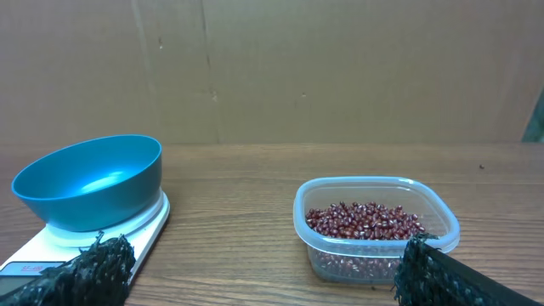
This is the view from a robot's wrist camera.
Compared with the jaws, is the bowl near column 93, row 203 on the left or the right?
Pretty sure it's left.
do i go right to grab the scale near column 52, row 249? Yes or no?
No.
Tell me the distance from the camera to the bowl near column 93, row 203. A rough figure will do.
About 30 cm.
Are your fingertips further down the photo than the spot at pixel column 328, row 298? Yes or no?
No.
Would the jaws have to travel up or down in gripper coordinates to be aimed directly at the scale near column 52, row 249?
Go down.
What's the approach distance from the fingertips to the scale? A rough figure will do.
About 17 cm.
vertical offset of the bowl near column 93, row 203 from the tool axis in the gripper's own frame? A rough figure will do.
It's 10 cm down.
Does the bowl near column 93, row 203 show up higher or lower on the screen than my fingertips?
In the image, the bowl near column 93, row 203 appears higher than the fingertips.
